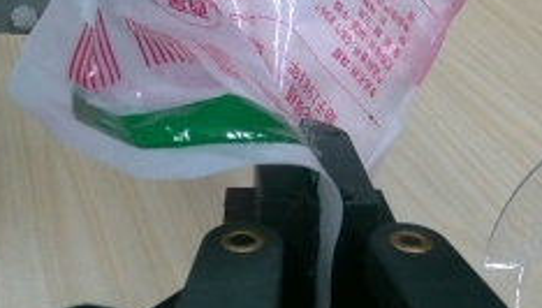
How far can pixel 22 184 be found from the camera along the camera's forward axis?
30.5 centimetres

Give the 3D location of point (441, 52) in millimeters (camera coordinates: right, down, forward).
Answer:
(126, -76, 375)

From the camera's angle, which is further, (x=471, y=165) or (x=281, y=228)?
(x=471, y=165)

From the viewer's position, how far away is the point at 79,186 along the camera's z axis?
30.4cm

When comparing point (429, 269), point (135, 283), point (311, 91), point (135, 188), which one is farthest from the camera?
point (135, 188)

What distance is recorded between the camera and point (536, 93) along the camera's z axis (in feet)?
1.159

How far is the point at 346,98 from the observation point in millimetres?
146

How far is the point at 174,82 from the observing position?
0.108 m

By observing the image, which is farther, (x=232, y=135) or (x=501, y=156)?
(x=501, y=156)

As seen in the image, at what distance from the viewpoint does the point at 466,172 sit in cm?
31.4

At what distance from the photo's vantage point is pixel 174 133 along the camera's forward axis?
100 mm

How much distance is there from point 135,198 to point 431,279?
0.832 feet

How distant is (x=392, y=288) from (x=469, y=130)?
291mm

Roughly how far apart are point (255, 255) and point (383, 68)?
9.2cm

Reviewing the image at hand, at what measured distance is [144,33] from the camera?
0.383 ft

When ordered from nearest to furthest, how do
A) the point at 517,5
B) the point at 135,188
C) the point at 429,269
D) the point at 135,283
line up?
the point at 429,269
the point at 135,283
the point at 135,188
the point at 517,5

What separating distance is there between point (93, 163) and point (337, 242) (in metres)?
0.264

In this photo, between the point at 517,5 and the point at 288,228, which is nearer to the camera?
the point at 288,228

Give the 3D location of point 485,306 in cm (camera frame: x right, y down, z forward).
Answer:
(2.6, 1.8, 6.2)

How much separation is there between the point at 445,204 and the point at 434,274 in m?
0.246

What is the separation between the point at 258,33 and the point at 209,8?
15mm

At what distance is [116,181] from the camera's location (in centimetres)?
30.7

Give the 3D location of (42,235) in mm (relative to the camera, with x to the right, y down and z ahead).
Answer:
(-131, 46, 286)
